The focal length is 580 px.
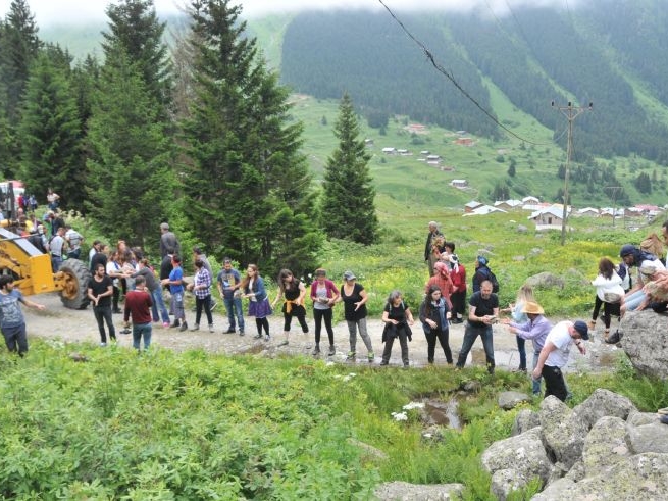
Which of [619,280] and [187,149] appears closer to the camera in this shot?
[619,280]

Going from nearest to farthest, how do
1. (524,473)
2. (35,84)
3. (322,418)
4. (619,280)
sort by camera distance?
(524,473) < (322,418) < (619,280) < (35,84)

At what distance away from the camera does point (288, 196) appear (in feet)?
74.5

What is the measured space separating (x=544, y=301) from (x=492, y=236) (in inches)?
1618

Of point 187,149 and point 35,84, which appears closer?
point 187,149

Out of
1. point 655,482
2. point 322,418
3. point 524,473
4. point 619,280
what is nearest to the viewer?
point 655,482

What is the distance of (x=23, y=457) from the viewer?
5.62 meters

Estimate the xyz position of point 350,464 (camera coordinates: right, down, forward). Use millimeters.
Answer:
(185, 2412, 6541)

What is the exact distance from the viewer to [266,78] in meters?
22.0

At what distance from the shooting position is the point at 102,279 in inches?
523

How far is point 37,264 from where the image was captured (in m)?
15.5

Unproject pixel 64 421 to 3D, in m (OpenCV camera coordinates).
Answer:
(-3.00, 1.91, 6.51)

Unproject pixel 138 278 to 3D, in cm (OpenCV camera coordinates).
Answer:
(-423, 59, 1260)

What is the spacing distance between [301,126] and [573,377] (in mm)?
14983

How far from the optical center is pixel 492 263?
25.2 m

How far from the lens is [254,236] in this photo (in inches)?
849

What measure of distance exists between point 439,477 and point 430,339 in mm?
4986

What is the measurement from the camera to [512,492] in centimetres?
634

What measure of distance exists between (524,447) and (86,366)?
6909mm

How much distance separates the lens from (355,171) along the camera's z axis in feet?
127

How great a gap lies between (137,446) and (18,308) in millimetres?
6681

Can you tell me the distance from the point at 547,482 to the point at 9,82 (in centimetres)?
5801

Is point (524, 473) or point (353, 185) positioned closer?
point (524, 473)
